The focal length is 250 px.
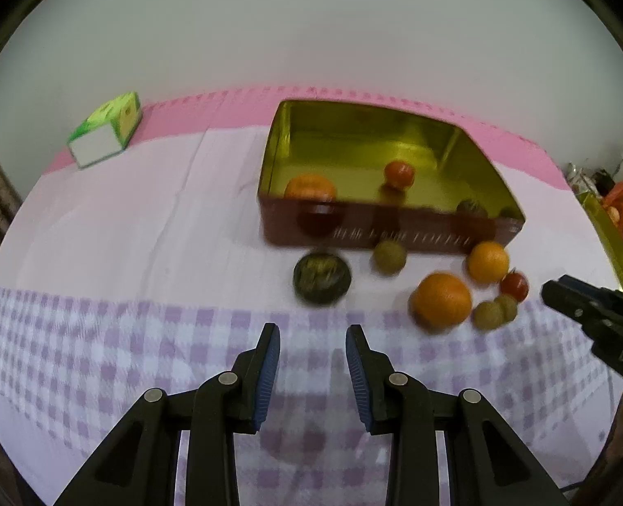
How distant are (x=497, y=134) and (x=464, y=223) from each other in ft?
1.369

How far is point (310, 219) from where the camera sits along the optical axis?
16.7cm

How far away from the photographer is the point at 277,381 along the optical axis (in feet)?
0.453

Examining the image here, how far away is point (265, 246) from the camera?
0.192 meters

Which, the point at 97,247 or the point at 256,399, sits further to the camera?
the point at 97,247

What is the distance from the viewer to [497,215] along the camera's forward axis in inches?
8.30

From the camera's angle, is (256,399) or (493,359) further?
(493,359)

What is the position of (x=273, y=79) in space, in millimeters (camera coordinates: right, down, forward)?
(-67, -313, 369)

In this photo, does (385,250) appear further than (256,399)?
Yes

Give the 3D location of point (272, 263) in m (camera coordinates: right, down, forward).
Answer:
(-0.029, 0.008, 0.184)

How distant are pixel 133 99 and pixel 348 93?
386mm

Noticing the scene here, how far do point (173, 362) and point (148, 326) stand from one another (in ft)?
0.111

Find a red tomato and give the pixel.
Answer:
[399, 174]

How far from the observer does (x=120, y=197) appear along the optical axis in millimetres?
221

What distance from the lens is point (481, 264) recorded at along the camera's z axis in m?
0.169

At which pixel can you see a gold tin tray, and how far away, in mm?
(392,234), 178 mm

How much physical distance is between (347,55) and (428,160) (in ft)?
0.815

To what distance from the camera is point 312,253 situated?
16.8cm

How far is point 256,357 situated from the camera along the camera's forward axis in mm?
88
